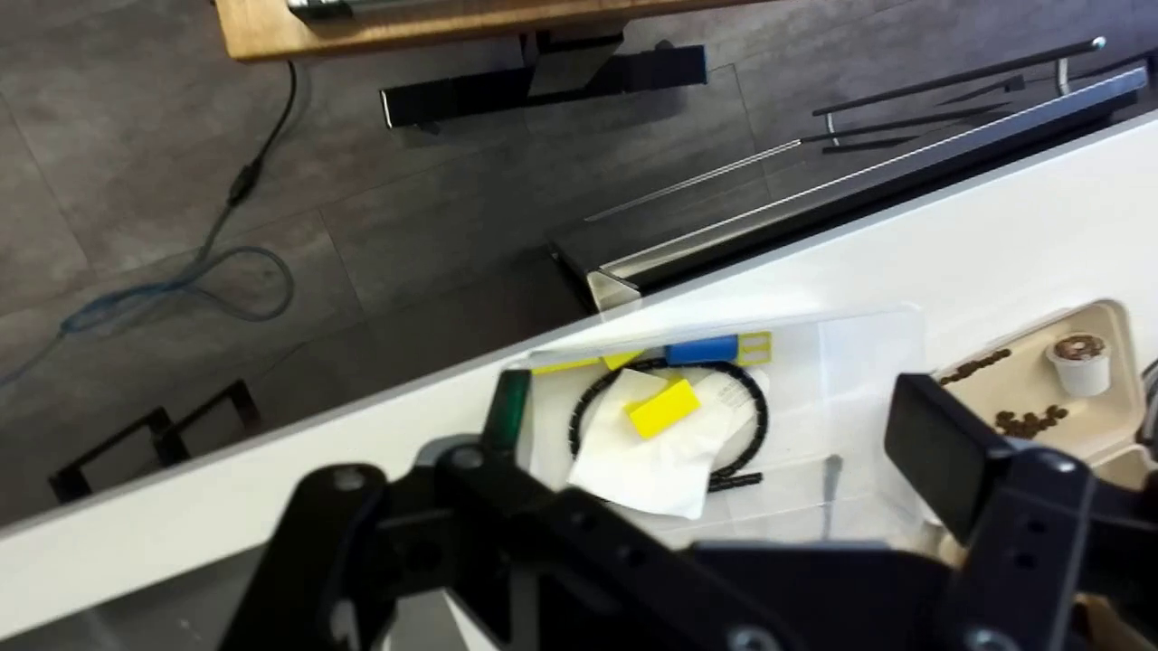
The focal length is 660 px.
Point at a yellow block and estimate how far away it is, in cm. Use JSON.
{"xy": [666, 409], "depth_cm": 58.7}
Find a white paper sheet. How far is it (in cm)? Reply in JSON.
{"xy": [646, 462], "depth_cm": 61.1}
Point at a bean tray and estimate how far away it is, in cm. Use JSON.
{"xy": [1012, 387], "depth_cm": 66.2}
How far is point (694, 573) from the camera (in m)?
0.079
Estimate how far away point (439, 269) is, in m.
1.437
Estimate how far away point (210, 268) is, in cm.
139.4
